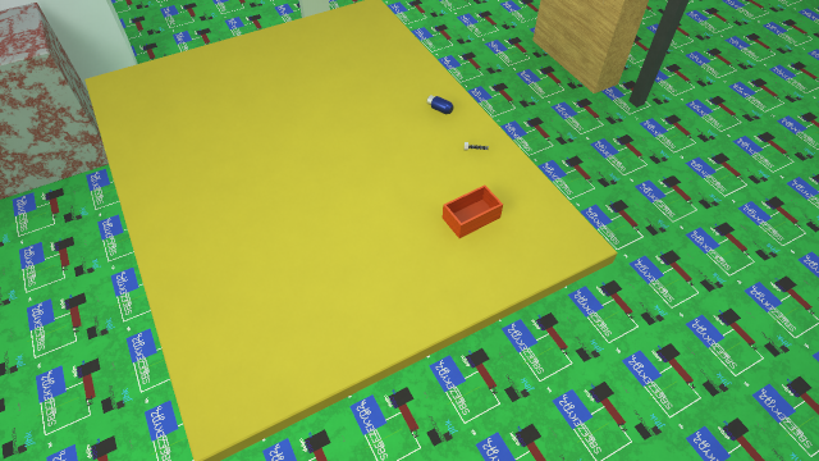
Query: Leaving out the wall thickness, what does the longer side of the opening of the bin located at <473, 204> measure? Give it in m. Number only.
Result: 0.071
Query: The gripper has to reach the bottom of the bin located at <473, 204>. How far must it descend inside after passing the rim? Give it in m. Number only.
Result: 0.030
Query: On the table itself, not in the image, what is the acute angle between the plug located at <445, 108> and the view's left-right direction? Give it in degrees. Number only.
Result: 35
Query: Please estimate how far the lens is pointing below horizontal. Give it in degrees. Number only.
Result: 52
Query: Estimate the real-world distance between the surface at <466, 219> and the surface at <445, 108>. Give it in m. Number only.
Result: 0.244
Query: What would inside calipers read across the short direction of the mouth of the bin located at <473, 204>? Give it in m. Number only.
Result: 0.040
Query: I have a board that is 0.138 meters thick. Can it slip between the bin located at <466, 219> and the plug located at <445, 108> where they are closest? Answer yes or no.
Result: Yes
